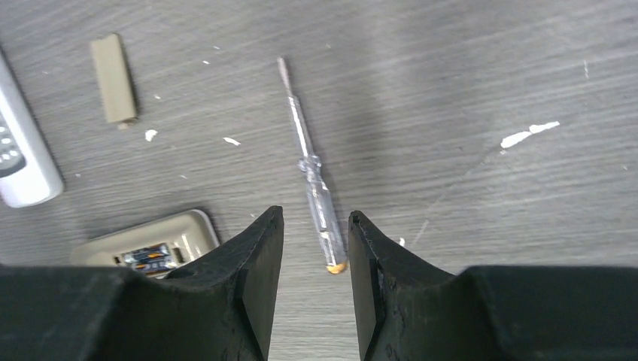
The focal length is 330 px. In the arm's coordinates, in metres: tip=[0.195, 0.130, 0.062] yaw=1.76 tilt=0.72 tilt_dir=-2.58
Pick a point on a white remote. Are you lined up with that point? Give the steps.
White remote: at (31, 184)
Where the gripper would land, going straight down: (342, 190)
Error right in the image: about -0.242 m
Error up in the image: about -0.009 m
Image right, in the arm's axes = (cos(yaw), sin(yaw)) = (cos(1.76), sin(1.76)) = (-0.188, 0.982)
Image up, in the arm's axes = (-sin(yaw), cos(yaw)) = (-0.982, -0.188)
Move = error right * image right + error up * image up = -0.242 * (-0.188, 0.982) + (-0.009) * (-0.982, -0.188) = (0.054, -0.236) m
Target = tip + move = (0.195, 0.130) + (0.054, -0.236) = (0.249, -0.106) m
Length of the move = sqrt(0.054^2 + (-0.236)^2) = 0.242 m
Lined up (within 0.02 m)? 0.242 >= 0.02, so no
